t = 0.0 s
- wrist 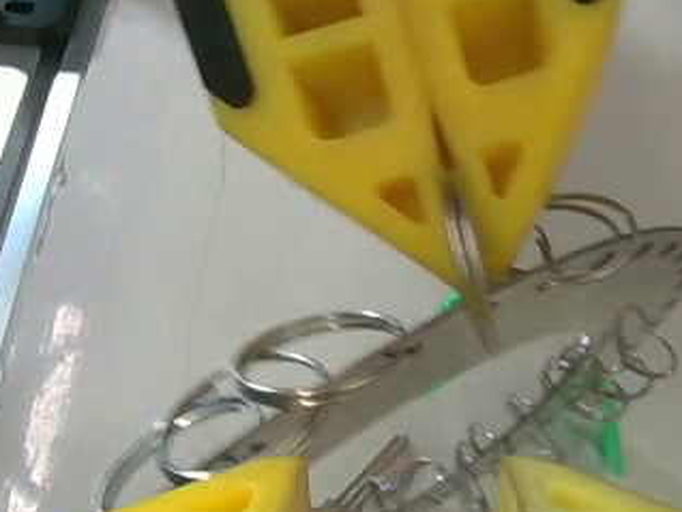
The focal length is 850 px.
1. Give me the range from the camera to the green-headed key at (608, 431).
25.5 cm
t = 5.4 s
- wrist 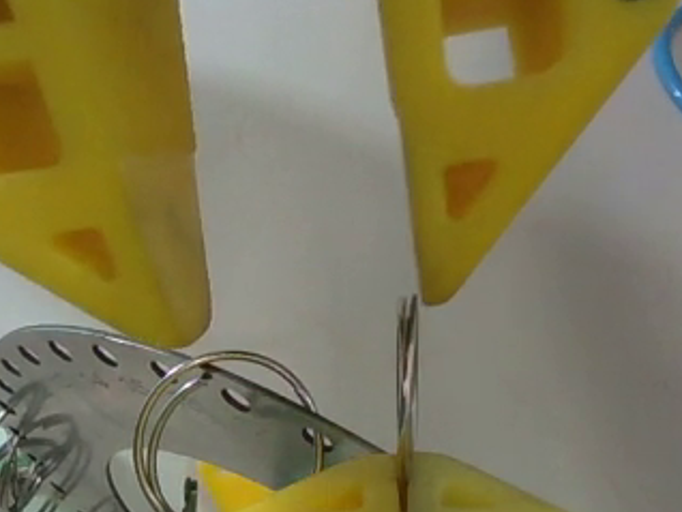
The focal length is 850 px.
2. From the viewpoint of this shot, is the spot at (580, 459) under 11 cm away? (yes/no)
no
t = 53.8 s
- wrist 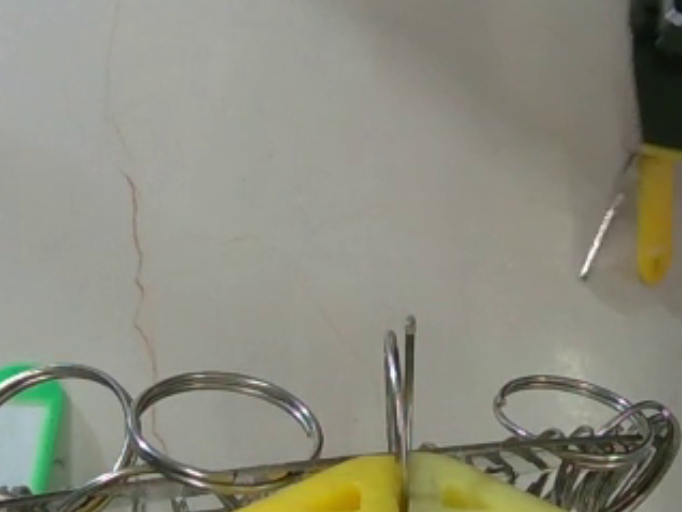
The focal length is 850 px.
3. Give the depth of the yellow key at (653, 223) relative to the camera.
29.0 cm
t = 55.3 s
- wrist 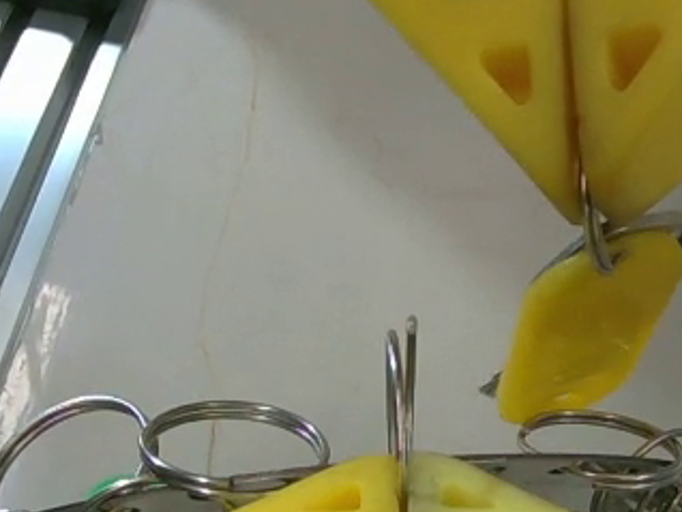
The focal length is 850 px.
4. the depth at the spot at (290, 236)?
30.1 cm
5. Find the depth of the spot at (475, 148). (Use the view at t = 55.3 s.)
33.0 cm
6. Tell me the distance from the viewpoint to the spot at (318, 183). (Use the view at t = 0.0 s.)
10.1 cm
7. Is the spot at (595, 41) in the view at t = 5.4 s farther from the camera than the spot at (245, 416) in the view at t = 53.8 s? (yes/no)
no
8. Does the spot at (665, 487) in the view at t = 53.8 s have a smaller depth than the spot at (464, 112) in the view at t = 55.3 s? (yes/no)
yes
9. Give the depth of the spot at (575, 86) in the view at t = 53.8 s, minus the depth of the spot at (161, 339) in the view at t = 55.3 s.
4.7 cm
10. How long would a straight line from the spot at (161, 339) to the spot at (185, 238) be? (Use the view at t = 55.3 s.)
3.8 cm
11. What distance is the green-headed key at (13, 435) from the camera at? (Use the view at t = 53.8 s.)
23.3 cm
